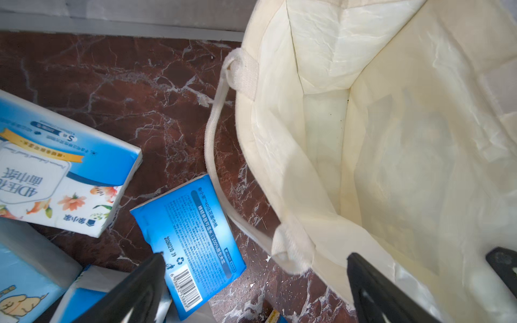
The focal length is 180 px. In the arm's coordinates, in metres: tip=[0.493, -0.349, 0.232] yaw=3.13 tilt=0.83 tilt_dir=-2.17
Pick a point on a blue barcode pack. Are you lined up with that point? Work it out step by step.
Blue barcode pack: at (182, 222)
Spot straight below the gripper: (194, 227)
Offset right in the picture ~ -0.014 m
Offset up in the picture ~ 0.006 m
Picture right, in the arm's axes = (cos(yaw), sin(yaw)) = (cos(3.13), sin(3.13)) = (-1.000, 0.012)
Picture up, in the arm's axes = (-sin(yaw), cos(yaw)) = (-0.012, -1.000)
Move = offset right * picture right + offset up * picture up = -0.014 * (-1.000, 0.012) + 0.006 * (-0.012, -1.000) = (0.014, -0.006) m
Goal = tip + move = (0.493, -0.349) + (0.014, -0.006) = (0.507, -0.355) m
Length of the move = sqrt(0.014**2 + (-0.006)**2) = 0.015 m
Lined up (within 0.02 m)? 0.015 < 0.02, so yes
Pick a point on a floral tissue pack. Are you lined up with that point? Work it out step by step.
Floral tissue pack: at (67, 167)
Spot straight below the gripper: (194, 227)
Offset right in the picture ~ -0.117 m
Offset up in the picture ~ 0.058 m
Picture right, in the arm's axes = (cos(yaw), sin(yaw)) = (cos(3.13), sin(3.13)) = (-1.000, 0.012)
Picture up, in the arm's axes = (-sin(yaw), cos(yaw)) = (-0.012, -1.000)
Move = offset right * picture right + offset up * picture up = -0.117 * (-1.000, 0.012) + 0.058 * (-0.012, -1.000) = (0.116, -0.059) m
Goal = tip + move = (0.493, -0.349) + (0.116, -0.059) = (0.609, -0.408) m
Length of the move = sqrt(0.116**2 + (-0.059)**2) = 0.130 m
Lined up (within 0.02 m)? 0.130 >= 0.02, so no
